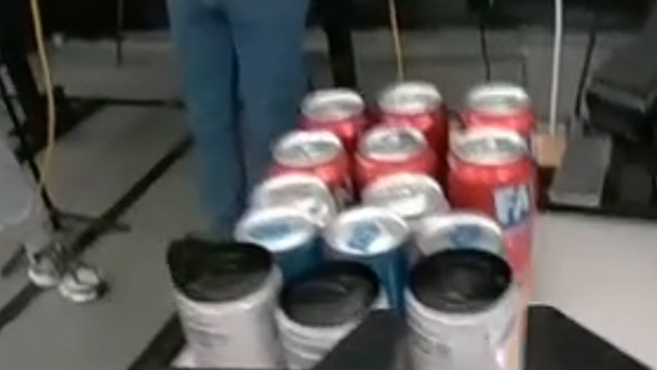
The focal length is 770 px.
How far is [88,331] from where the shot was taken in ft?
7.094

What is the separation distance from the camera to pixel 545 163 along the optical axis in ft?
2.754

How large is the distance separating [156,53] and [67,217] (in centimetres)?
158.0

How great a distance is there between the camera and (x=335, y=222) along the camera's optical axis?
47.6 cm

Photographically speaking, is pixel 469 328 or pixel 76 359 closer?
pixel 469 328

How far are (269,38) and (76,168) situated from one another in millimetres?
1398

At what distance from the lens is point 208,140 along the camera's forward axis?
2129 millimetres

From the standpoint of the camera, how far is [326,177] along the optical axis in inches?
21.78

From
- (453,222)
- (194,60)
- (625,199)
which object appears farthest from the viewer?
(194,60)

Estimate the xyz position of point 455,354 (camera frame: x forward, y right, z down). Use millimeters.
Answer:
(366, 62, 83)

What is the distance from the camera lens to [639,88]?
0.669 meters

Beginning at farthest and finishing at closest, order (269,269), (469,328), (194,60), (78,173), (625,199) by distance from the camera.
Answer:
(78,173), (194,60), (625,199), (269,269), (469,328)

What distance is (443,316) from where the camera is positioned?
0.358 m

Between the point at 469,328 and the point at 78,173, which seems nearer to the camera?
the point at 469,328

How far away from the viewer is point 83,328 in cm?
217.6

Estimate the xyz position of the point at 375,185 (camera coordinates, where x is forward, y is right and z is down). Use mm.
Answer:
(529, 34, 0)

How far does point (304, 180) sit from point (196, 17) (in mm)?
1519

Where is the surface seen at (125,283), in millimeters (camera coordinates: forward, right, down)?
(2328, -603, 298)

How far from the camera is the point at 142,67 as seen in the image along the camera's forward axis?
387.0 cm

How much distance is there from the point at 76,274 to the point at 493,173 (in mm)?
1988

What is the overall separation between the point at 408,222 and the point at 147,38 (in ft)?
12.390

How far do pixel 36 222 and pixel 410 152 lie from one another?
186.9 cm

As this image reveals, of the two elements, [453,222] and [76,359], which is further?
[76,359]
